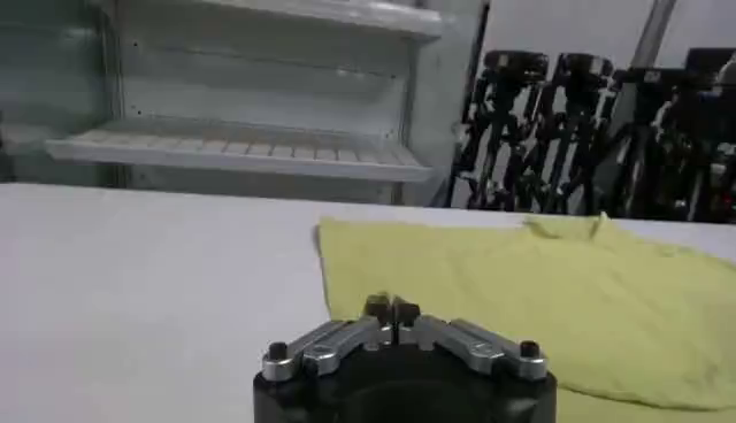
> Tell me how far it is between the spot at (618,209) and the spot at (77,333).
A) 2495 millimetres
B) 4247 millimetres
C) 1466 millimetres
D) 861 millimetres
C)
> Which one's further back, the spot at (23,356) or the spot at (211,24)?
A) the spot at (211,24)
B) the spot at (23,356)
A)
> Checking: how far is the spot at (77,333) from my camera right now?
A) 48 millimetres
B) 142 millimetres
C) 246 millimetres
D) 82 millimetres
C)
